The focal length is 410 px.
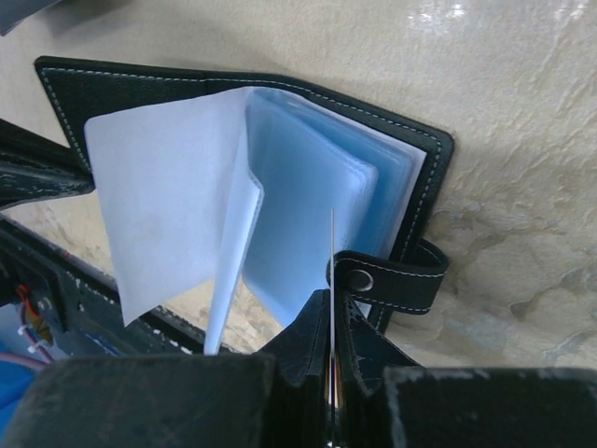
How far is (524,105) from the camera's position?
113 mm

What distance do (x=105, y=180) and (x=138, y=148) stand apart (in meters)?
0.01

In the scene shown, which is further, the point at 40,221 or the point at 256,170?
the point at 40,221

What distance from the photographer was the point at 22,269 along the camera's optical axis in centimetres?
42.7

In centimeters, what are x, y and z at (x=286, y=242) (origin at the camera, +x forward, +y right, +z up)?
(17.1, -0.4, -0.8)

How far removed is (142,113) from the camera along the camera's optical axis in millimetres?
132

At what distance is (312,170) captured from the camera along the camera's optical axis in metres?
0.15

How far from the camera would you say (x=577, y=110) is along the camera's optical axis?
10.5 cm

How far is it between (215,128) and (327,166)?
0.147 ft

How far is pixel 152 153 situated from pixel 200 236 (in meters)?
0.04

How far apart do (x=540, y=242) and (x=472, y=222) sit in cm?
2.3

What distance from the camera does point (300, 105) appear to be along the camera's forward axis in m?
0.15

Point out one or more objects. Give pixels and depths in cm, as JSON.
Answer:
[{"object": "thin leaf", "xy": [332, 245], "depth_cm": 14.8}]

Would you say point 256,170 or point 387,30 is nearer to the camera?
point 387,30

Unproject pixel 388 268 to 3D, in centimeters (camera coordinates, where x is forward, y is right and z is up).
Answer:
(13.1, 3.0, -1.5)

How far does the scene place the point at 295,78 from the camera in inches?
6.24

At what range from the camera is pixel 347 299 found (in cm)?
12.6

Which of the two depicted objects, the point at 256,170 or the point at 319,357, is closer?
the point at 319,357
